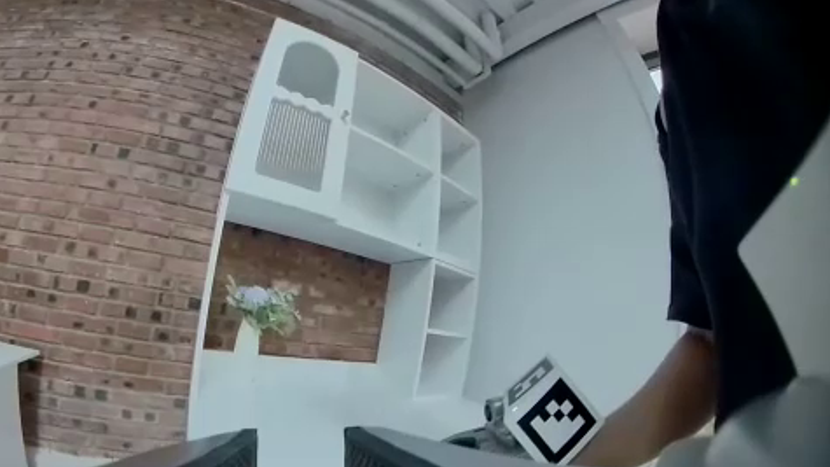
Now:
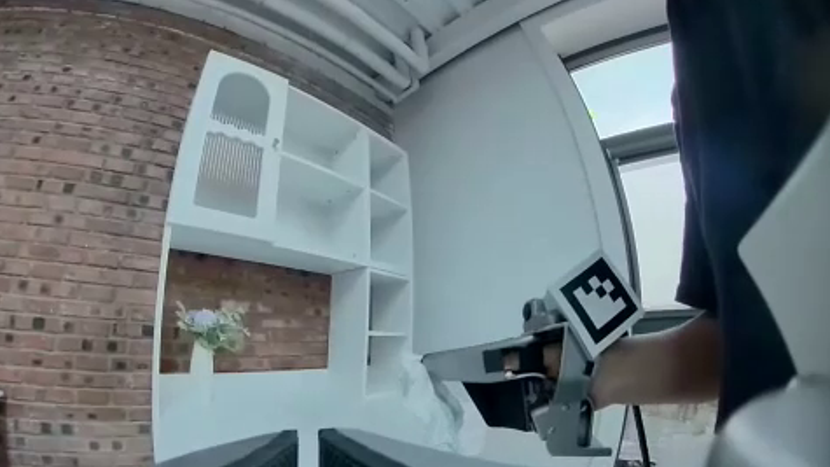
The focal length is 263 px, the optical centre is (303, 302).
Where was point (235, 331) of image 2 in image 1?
[285, 312]
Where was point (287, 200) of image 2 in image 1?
[352, 179]
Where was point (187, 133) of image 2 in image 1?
[249, 104]
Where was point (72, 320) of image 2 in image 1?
[117, 286]
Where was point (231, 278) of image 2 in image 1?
[285, 258]
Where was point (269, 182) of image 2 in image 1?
[337, 156]
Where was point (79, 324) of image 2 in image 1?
[124, 290]
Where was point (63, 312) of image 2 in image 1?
[109, 277]
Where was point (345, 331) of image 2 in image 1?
[400, 325]
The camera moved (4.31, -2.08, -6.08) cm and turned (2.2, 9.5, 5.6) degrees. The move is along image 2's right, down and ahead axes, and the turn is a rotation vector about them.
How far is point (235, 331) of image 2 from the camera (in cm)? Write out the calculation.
Match in image 1: (285, 312)
Lens distortion: small
With the camera's turn undone = (285, 312) rotated by (-2.2, -9.5, -5.6) degrees = (242, 326)
Disparity in x = 242 - 235 = 7 px, too small to triangulate
Estimated depth ≈ 81.1 cm
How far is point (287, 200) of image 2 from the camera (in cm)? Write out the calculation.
Match in image 1: (352, 179)
Lens distortion: small
With the camera's turn undone = (352, 179) rotated by (-2.2, -9.5, -5.6) degrees = (296, 191)
Disparity in x = 296 - 287 = 9 px, too small to triangulate
Estimated depth ≈ 109.1 cm
